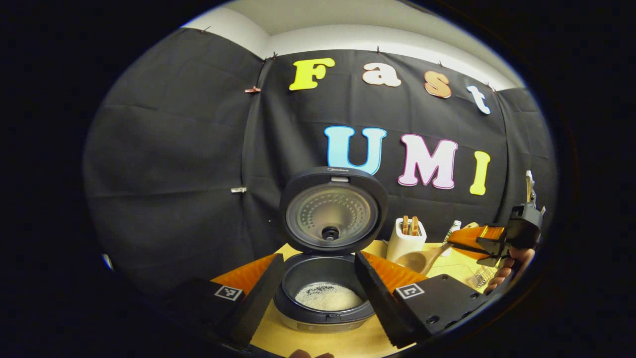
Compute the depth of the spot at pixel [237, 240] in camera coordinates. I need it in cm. 85.4 cm
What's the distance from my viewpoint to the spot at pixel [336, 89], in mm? 787 mm
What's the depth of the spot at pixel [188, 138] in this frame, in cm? 52.6 cm
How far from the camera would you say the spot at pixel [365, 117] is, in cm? 77.5 cm
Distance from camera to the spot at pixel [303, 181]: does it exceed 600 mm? No
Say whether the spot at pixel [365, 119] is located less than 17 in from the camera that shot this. No
